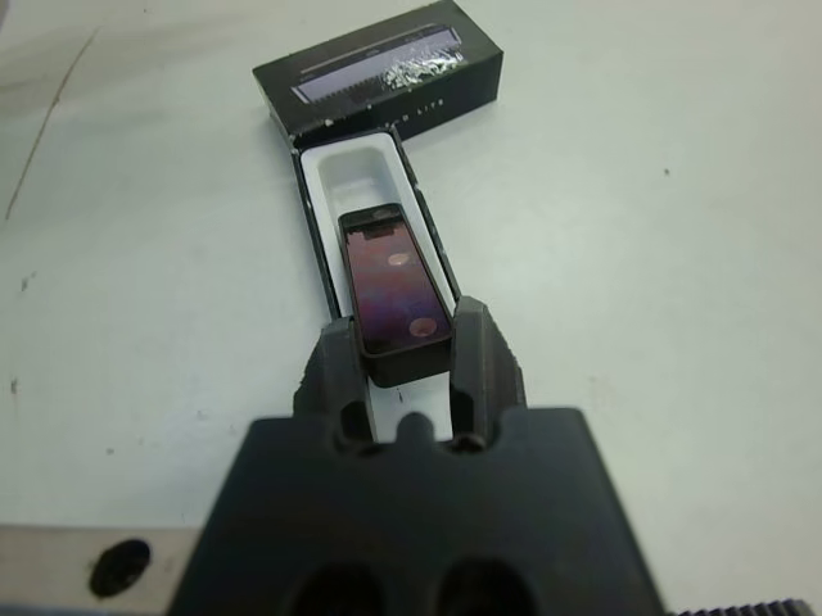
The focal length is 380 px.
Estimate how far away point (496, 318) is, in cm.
16.0
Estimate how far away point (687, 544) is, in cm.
12.8
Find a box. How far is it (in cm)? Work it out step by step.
Pixel: (412, 71)
Endpoints: (276, 122), (492, 43)
Size in the image = √((492 - 276)² + (122 - 43)²) = 230 px
Actual size ≈ 11.0 cm
Depth = focal length · actual size / size in the image = 380 · 11.0 / 230 = 18.2 cm
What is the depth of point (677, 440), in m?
0.140
